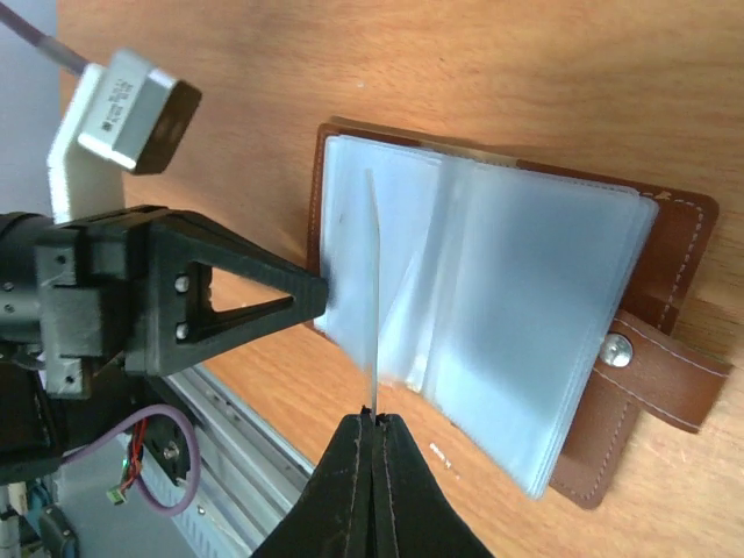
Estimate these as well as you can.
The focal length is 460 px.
* **the card holder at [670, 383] L-R distance from jaws:** Right by 80 mm.
* **approach-axis distance from the fingertips to the card holder:** 27 mm.
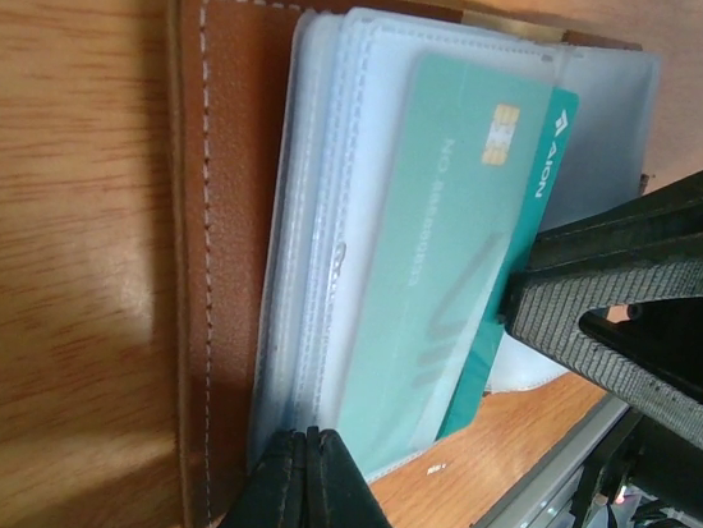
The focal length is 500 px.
* **the card holder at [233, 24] L-R distance from jaws:** Left by 9 mm.
* **approach-axis distance from the fingertips to the teal card at [474, 120]:** 20 mm.
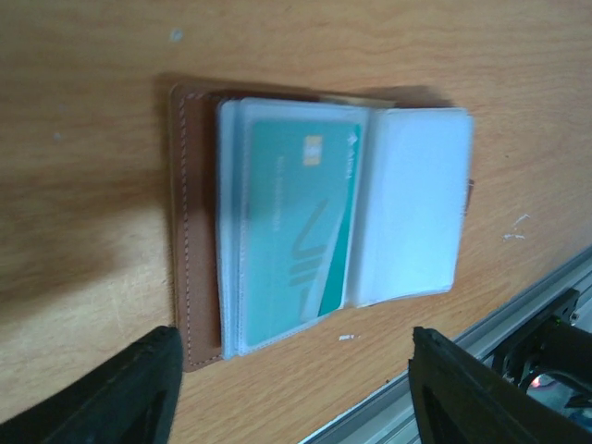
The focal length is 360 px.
* **approach-axis distance from the fingertips to the teal card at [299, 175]:** 56 mm.
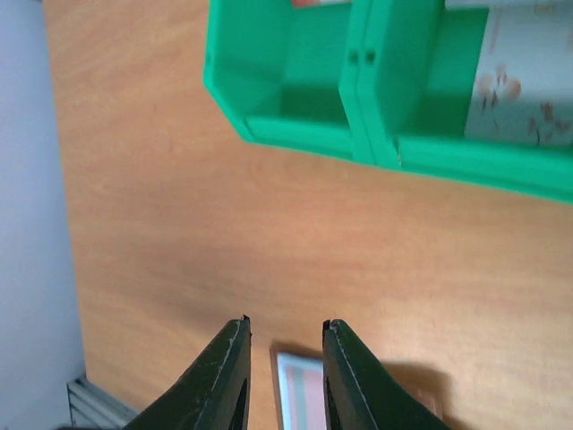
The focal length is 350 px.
* **approach-axis distance from the fingertips to the card at [522, 96]:** 136 mm.
